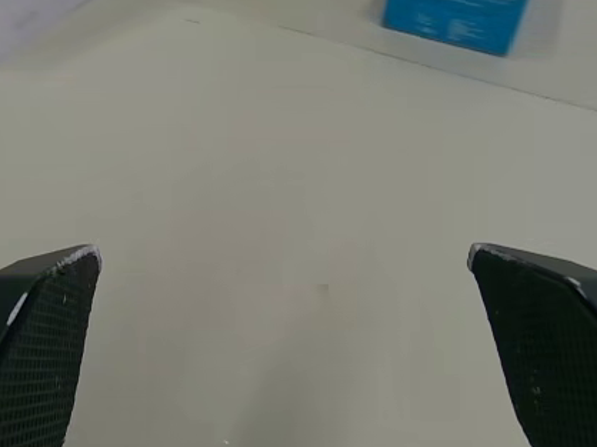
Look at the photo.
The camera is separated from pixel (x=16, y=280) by 72 millimetres.
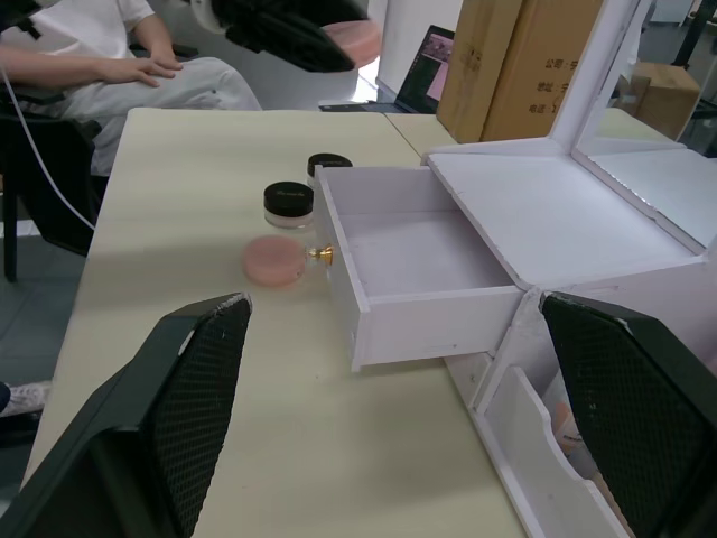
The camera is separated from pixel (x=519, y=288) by 232 millimetres.
